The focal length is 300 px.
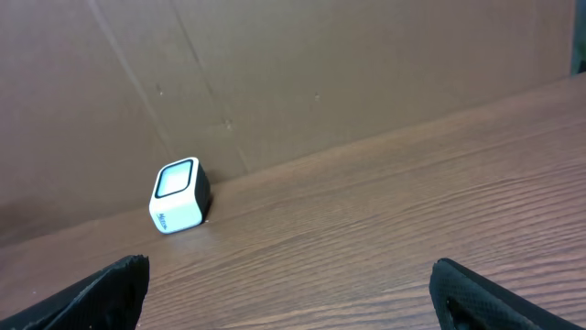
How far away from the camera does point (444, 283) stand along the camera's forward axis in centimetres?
8.7

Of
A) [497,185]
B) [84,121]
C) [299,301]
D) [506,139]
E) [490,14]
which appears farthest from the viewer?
[84,121]

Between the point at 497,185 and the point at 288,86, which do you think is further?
the point at 288,86

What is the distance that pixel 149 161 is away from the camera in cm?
65.5

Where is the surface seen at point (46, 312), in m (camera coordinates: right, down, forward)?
(-0.050, 0.030, 0.060)

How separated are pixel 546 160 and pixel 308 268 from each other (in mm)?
331

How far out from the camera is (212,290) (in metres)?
0.369

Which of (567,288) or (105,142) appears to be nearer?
(567,288)

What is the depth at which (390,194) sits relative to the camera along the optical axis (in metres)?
0.420

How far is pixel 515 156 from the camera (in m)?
0.404

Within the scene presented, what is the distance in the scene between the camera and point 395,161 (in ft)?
1.631

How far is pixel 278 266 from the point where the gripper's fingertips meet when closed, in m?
0.288

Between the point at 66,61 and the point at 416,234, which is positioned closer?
the point at 416,234

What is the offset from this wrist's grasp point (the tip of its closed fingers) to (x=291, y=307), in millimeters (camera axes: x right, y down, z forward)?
(1, 115, 213)

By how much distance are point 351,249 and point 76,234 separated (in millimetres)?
657

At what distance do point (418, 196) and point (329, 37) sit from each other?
0.324 m

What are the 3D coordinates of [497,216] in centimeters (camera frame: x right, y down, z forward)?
(22.7, 5.8, 32.3)

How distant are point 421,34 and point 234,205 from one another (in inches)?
18.08

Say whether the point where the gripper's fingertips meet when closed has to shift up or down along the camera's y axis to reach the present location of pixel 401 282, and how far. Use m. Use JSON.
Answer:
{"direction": "down", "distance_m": 0.082}

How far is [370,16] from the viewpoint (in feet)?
1.710

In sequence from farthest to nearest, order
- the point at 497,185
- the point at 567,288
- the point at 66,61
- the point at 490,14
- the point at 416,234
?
1. the point at 66,61
2. the point at 490,14
3. the point at 497,185
4. the point at 416,234
5. the point at 567,288

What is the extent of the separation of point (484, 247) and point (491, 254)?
1.0 cm

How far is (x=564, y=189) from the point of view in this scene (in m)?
0.325

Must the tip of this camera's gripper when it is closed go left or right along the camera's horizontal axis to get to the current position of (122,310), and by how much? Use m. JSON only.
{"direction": "left", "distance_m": 0.047}

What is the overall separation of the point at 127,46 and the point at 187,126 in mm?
180

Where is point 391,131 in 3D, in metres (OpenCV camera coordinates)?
(0.205, -0.066, 0.603)

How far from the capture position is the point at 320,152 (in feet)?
2.063
